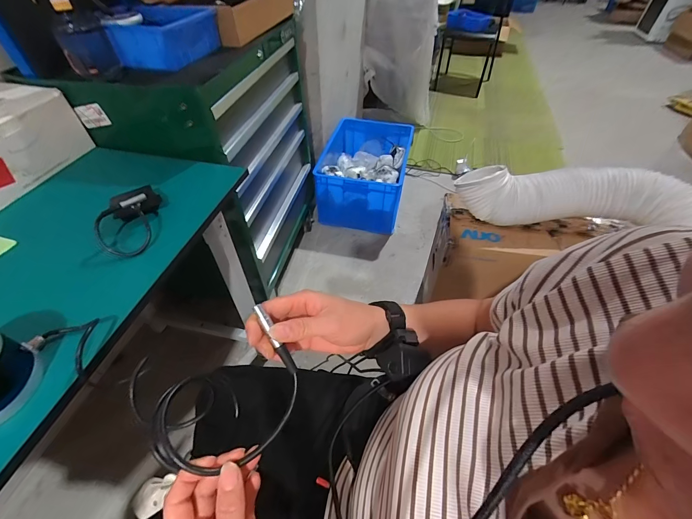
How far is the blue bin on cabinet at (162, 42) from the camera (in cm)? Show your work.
Edge pixels: (106, 34), (219, 37)
Actual size ≈ 27.2 cm
Size in pixels = √((219 − 106)² + (37 − 34)²) = 113 px
Focal length ≈ 320 px
Distance from the camera = focal length × actual size ÷ size in pixels = 320 × 27.2 ÷ 113 = 77.0 cm
